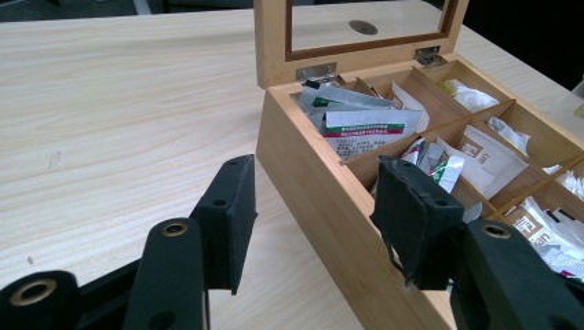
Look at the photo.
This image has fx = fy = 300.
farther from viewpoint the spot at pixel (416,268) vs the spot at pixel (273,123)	spot at pixel (273,123)
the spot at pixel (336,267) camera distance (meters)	0.200
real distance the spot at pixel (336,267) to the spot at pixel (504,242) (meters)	0.148
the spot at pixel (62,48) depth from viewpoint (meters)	0.313
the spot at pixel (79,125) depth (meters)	0.254
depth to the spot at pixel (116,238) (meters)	0.200
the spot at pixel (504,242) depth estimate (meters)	0.062
